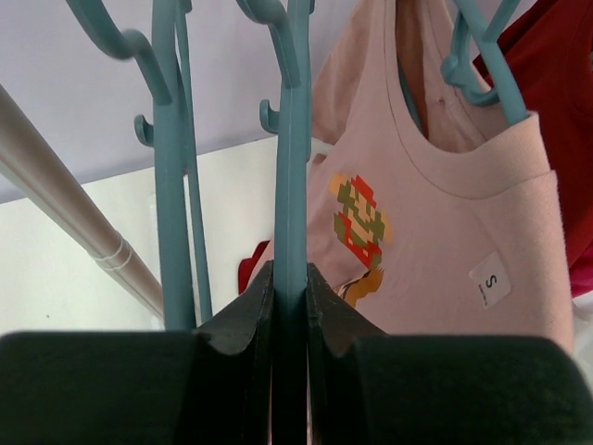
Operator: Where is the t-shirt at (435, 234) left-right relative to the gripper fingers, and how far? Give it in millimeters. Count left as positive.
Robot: -81
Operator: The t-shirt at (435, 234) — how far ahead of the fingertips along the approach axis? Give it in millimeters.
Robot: 50
